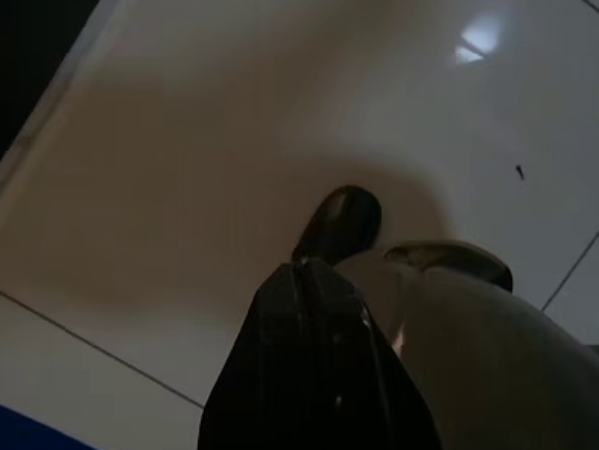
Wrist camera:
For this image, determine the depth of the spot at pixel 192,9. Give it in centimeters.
~61.1 cm.

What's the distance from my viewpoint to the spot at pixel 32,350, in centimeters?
~64.4 cm.

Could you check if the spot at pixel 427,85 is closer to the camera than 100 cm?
Yep.

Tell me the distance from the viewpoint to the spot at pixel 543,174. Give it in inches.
~27.1 in.

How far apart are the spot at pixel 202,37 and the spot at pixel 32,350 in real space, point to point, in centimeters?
~37.7 cm.

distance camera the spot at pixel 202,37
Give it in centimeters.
~61.6 cm.

